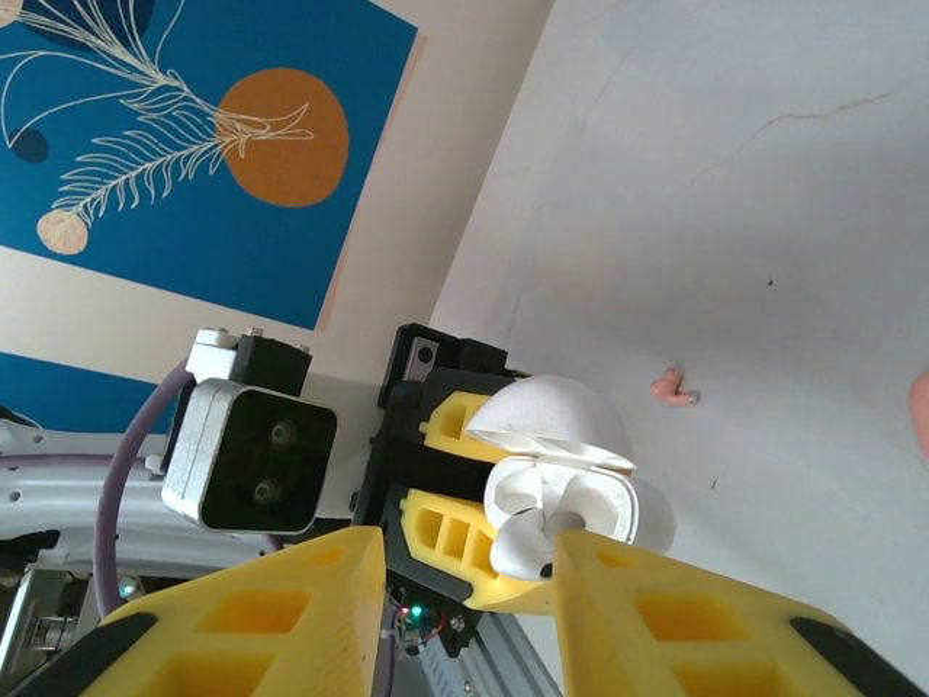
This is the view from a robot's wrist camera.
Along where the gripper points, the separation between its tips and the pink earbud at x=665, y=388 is 25.5 cm.
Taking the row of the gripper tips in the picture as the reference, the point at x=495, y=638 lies below it.
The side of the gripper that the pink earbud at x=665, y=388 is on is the right.
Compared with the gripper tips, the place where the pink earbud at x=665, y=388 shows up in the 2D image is higher.
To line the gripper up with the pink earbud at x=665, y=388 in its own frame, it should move 13.0 cm right and 11.9 cm down.
